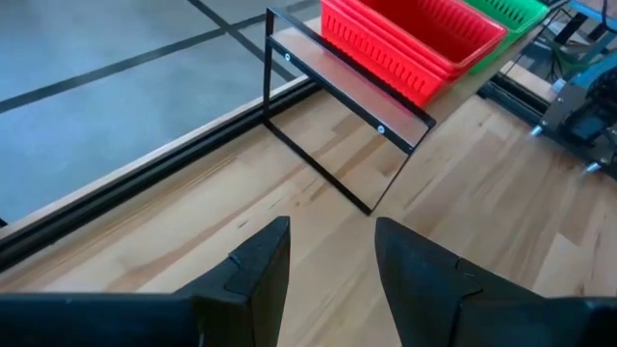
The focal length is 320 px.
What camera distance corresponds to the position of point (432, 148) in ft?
1.65

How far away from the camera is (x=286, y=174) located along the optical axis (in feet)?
1.38

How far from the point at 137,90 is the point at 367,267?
65.11 inches

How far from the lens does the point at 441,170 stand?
47.8 cm

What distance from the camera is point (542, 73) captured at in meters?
2.04

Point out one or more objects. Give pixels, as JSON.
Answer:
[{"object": "red baskets", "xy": [415, 37]}]

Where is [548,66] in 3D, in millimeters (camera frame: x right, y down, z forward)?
(1620, -723, 2117)

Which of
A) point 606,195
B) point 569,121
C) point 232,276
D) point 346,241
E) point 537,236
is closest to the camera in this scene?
point 232,276

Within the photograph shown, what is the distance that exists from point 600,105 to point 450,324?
25.61 inches

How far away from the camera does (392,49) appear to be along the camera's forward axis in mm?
283

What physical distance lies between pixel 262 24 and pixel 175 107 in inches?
38.33

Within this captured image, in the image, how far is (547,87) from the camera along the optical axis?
2.159ft

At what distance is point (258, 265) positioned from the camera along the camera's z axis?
0.07m

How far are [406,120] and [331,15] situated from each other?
0.410 feet

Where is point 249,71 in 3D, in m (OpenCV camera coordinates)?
(-0.347, -0.598, 1.862)

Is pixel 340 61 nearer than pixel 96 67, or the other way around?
pixel 340 61

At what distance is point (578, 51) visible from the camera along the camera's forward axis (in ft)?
7.13

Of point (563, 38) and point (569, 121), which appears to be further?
point (563, 38)
